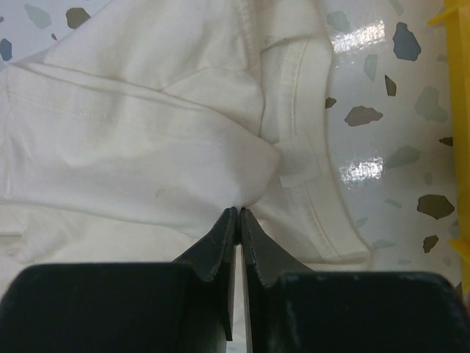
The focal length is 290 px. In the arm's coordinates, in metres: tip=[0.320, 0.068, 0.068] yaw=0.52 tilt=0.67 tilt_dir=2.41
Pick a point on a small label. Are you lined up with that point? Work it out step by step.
Small label: at (299, 179)
Where the gripper would land, going straight down: (250, 199)
Error right in the image ≈ 0.028 m
Error up in the image ≈ 0.007 m
Image right, in the arm's axes = (cos(yaw), sin(yaw)) = (cos(0.52), sin(0.52)) = (0.868, 0.497)
Image up, in the arm's axes = (-sin(yaw), cos(yaw)) = (-0.497, 0.868)
Move = error right × image right + error up × image up = 0.028 × (0.868, 0.497) + 0.007 × (-0.497, 0.868) = (0.021, 0.020) m
Target = tip + move = (0.320, 0.068) + (0.021, 0.020) = (0.341, 0.088) m
Distance to move = √(0.021² + 0.020²) = 0.029 m
Lined up (within 0.02 m)? 0.029 ≥ 0.02, so no
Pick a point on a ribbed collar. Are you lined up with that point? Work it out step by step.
Ribbed collar: at (308, 146)
Where the gripper would land, going straight down: (250, 199)
Error right in the image ≈ 0.033 m
Error up in the image ≈ 0.029 m
Image right, in the arm's axes = (cos(yaw), sin(yaw)) = (cos(0.52), sin(0.52)) = (0.868, 0.497)
Image up, in the arm's axes = (-sin(yaw), cos(yaw)) = (-0.497, 0.868)
Move = error right × image right + error up × image up = 0.033 × (0.868, 0.497) + 0.029 × (-0.497, 0.868) = (0.014, 0.042) m
Target = tip + move = (0.320, 0.068) + (0.014, 0.042) = (0.334, 0.110) m
Distance to move = √(0.014² + 0.042²) = 0.044 m
Lined up (within 0.02 m)? 0.044 ≥ 0.02, so no
